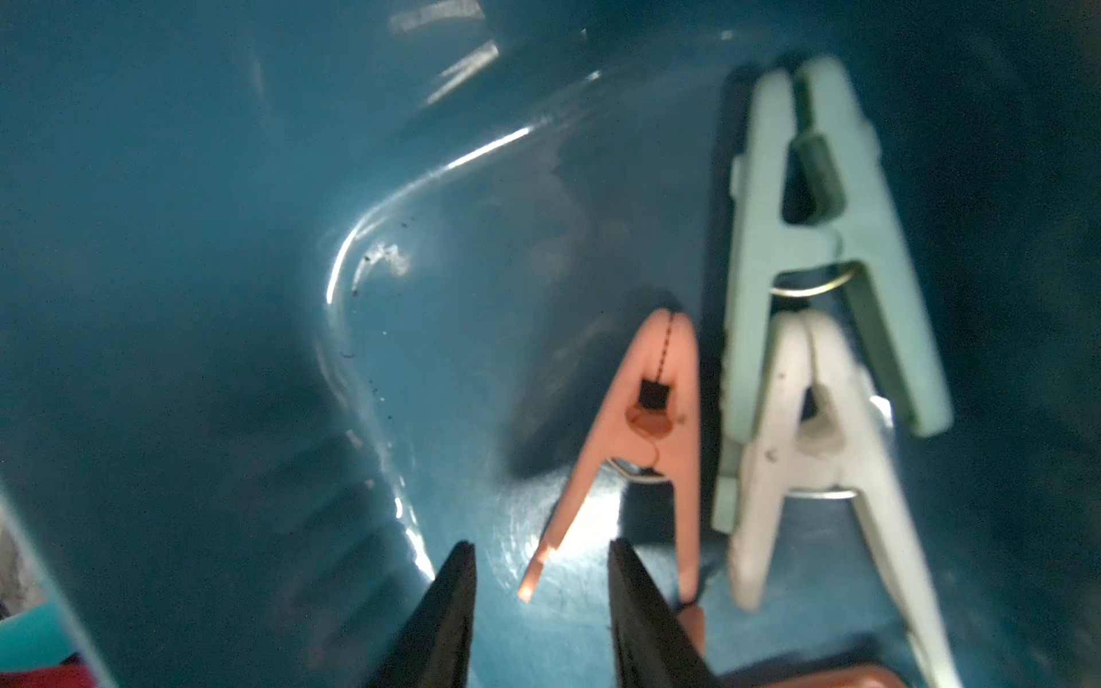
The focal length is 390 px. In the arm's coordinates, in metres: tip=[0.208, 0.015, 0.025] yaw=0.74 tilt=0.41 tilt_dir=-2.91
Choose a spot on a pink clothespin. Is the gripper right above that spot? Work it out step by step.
Pink clothespin: at (644, 431)
Spot straight below the gripper: (551, 546)
Gap right in the image: about 0.020 m
Gap up in the image: about 0.036 m
Image right, in the arm's axes = (cos(yaw), sin(yaw)) = (cos(0.74), sin(0.74)) = (0.738, 0.674)
Image up, in the arm's axes = (-sin(yaw), cos(yaw)) = (-0.674, 0.738)
Move = gap right * image right + gap up * image up = 0.020 * (0.738, 0.674) + 0.036 * (-0.674, 0.738) = (-0.010, 0.040) m
Goal = tip + move = (0.208, 0.015) + (-0.010, 0.040) = (0.198, 0.055) m
Length of the move = sqrt((-0.010)^2 + 0.040^2) = 0.041 m
Lined up (within 0.02 m)? 0.041 >= 0.02, so no
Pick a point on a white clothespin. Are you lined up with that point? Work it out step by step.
White clothespin: at (827, 452)
Spot straight below the gripper: (551, 546)
Gap right in the image: about 0.051 m
Gap up in the image: about 0.040 m
Image right, in the arm's axes = (cos(yaw), sin(yaw)) = (cos(0.74), sin(0.74)) = (0.738, 0.674)
Image up, in the arm's axes = (-sin(yaw), cos(yaw)) = (-0.674, 0.738)
Move = gap right * image right + gap up * image up = 0.051 * (0.738, 0.674) + 0.040 * (-0.674, 0.738) = (0.011, 0.064) m
Goal = tip + move = (0.208, 0.015) + (0.011, 0.064) = (0.219, 0.079) m
Length of the move = sqrt(0.011^2 + 0.064^2) = 0.065 m
Lined up (within 0.02 m)? 0.065 >= 0.02, so no
